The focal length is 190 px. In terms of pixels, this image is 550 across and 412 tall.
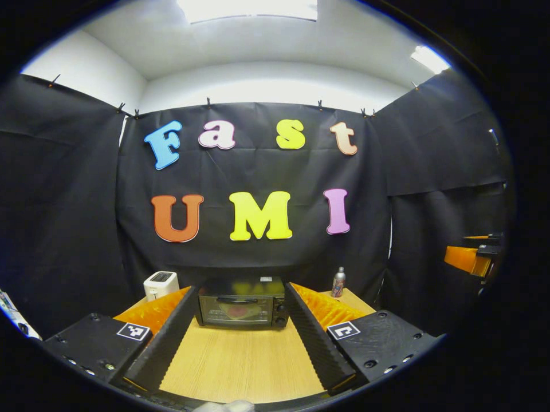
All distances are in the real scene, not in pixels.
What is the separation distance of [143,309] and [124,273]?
1047 millimetres

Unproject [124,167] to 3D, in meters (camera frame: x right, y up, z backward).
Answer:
(-0.870, 0.275, -0.788)

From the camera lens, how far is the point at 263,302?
1.691 ft

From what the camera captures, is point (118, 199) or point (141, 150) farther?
point (141, 150)

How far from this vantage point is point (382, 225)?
1007mm

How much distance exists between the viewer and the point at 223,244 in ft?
2.951

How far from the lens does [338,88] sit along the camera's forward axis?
3.827 feet

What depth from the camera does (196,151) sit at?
3.127 feet

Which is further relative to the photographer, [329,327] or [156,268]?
[156,268]

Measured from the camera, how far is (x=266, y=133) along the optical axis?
1.026 metres

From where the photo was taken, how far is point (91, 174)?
0.566 m

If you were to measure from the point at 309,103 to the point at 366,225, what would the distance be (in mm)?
1010

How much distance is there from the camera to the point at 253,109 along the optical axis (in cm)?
103.2

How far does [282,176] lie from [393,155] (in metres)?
0.766

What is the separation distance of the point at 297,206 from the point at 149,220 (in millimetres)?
827

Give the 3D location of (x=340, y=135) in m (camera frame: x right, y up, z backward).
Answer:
(0.448, 0.524, -1.081)

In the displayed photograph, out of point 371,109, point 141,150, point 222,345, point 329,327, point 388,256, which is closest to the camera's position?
point 329,327

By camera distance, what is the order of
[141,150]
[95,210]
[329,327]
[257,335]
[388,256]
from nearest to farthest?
1. [329,327]
2. [257,335]
3. [95,210]
4. [141,150]
5. [388,256]

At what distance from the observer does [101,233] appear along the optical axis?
0.611 metres

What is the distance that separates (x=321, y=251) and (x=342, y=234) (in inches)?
6.78

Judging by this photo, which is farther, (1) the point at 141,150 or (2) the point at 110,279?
(1) the point at 141,150

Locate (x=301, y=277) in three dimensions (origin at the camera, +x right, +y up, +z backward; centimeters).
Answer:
(15.6, -44.3, -93.2)

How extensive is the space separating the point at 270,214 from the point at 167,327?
0.902 metres
